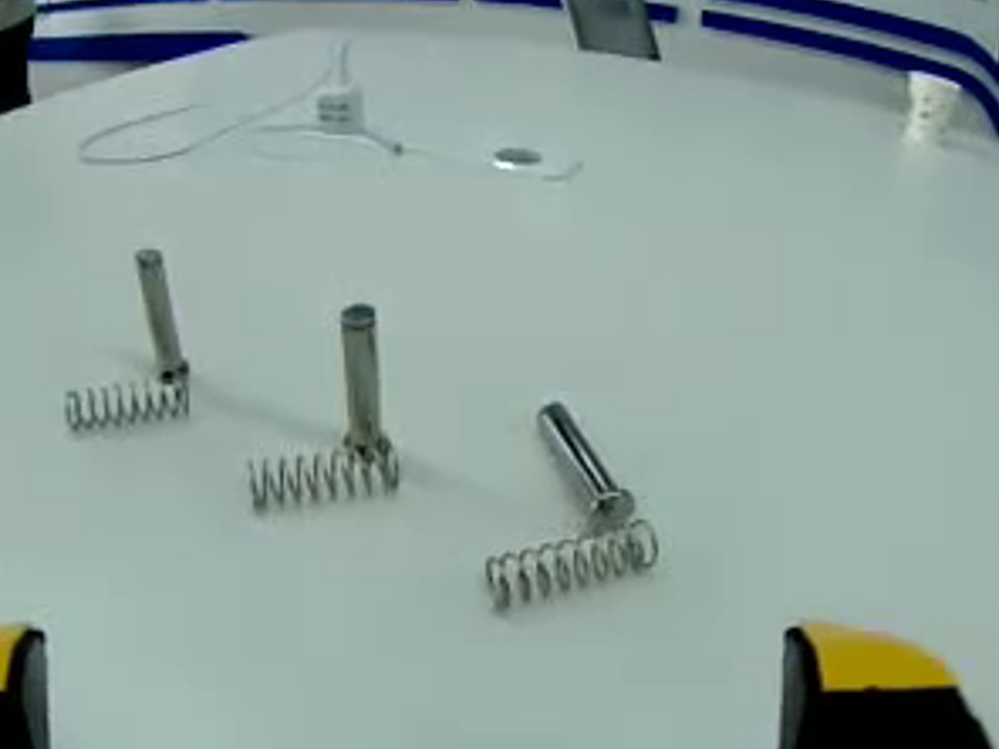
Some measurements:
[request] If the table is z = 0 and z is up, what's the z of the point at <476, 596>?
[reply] Relative to the table, the height of the point at <476, 596> is 0.0 centimeters.
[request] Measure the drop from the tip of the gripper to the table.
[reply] To bring its tips level with the table, the hand must descend 5.7 centimeters.
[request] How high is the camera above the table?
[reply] The camera is 17.3 centimeters above the table.
